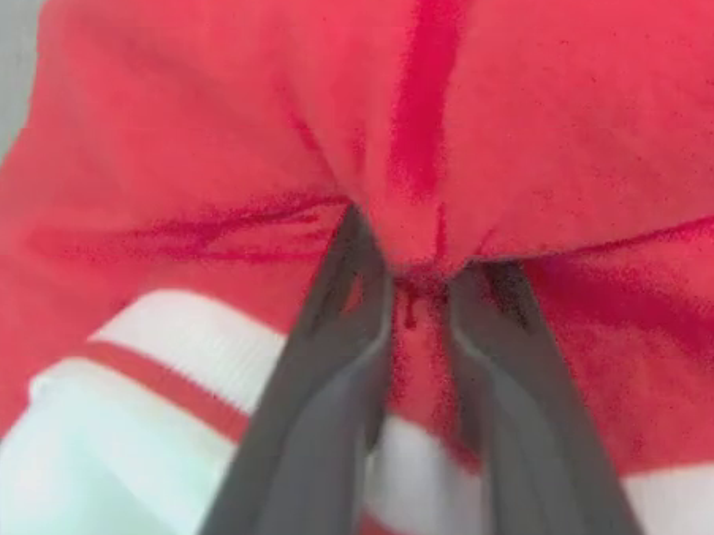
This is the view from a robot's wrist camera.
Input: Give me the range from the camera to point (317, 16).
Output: The depth is 100 millimeters.
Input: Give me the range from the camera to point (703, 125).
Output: The depth is 93 millimeters.
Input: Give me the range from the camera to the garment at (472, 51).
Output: The depth is 96 millimeters.
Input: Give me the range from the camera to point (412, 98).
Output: The depth is 100 millimeters.
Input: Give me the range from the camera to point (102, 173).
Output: The depth is 126 millimeters.
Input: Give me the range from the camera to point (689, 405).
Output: The depth is 105 millimeters.
